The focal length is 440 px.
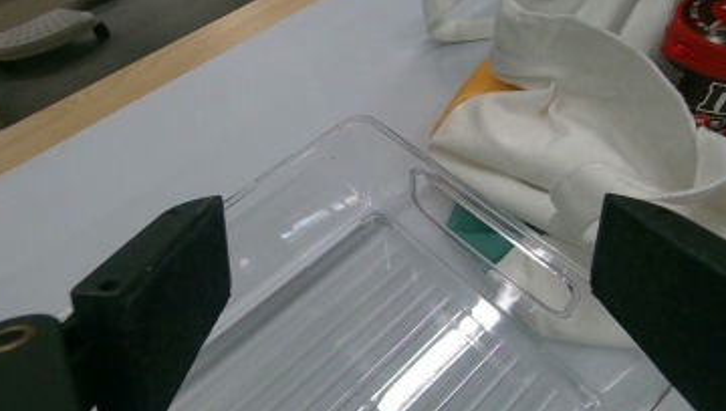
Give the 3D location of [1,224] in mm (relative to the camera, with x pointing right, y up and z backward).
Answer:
(-248, -13, -298)

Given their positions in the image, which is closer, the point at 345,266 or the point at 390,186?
the point at 345,266

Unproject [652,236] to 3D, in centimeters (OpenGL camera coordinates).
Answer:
(5.3, -0.6, -7.9)

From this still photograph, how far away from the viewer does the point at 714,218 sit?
0.646ft

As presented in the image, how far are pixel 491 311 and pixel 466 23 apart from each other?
252 millimetres

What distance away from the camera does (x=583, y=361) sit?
0.201m

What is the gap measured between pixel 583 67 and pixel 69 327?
221 millimetres

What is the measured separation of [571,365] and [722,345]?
0.149 metres

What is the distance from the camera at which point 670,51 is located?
22.8cm

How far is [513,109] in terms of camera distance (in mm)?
225

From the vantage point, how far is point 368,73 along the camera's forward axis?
0.346m

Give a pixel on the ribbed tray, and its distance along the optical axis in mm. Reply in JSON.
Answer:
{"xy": [380, 293], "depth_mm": 233}

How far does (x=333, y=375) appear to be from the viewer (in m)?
0.211

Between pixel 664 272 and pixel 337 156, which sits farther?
pixel 337 156

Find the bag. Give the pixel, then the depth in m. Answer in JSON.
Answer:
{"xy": [591, 111], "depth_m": 0.216}

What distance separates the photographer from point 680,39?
224mm

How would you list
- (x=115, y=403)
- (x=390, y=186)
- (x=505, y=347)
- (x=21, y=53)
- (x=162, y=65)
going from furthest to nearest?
(x=21, y=53), (x=162, y=65), (x=390, y=186), (x=505, y=347), (x=115, y=403)

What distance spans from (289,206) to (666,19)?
0.276 meters

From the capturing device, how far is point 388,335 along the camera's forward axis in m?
0.219
